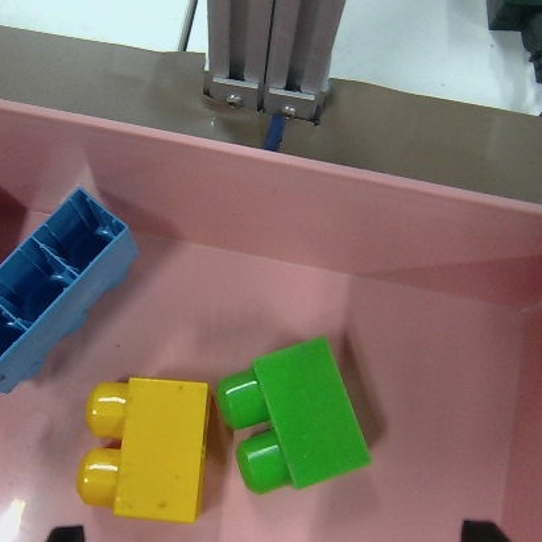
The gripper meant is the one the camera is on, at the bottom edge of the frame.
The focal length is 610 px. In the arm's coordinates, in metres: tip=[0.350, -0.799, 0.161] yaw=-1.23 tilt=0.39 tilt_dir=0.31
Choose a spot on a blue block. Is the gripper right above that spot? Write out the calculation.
Blue block: pixel (34, 300)
Going straight down, the gripper lands at: (248, 514)
Error right in the picture ≈ -0.103 m
Error up in the picture ≈ 0.104 m
Picture right, in the arm's axes = (cos(yaw), sin(yaw)) = (cos(-1.23), sin(-1.23)) = (0.334, -0.942)
Picture up, in the arm's axes = (-sin(yaw), cos(yaw)) = (0.942, 0.334)
Move = error right × picture right + error up × picture up = -0.103 × (0.334, -0.942) + 0.104 × (0.942, 0.334) = (0.064, 0.132) m
New position = tip + move = (0.350, -0.799) + (0.064, 0.132) = (0.414, -0.667) m
Length of the move = √(0.064² + 0.132²) = 0.147 m
Lined up (within 0.02 m)? 0.147 ≥ 0.02, so no
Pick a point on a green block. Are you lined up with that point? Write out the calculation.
Green block: pixel (293, 389)
Going straight down, the gripper lands at: (248, 514)
Error right in the picture ≈ 0.021 m
Error up in the picture ≈ 0.057 m
Picture right, in the arm's axes = (cos(yaw), sin(yaw)) = (cos(-1.23), sin(-1.23)) = (0.334, -0.942)
Picture up, in the arm's axes = (-sin(yaw), cos(yaw)) = (0.942, 0.334)
Move = error right × picture right + error up × picture up = 0.021 × (0.334, -0.942) + 0.057 × (0.942, 0.334) = (0.061, -0.001) m
New position = tip + move = (0.350, -0.799) + (0.061, -0.001) = (0.411, -0.800) m
Length of the move = √(0.061² + (-0.001)²) = 0.061 m
Lined up (within 0.02 m)? 0.061 ≥ 0.02, so no
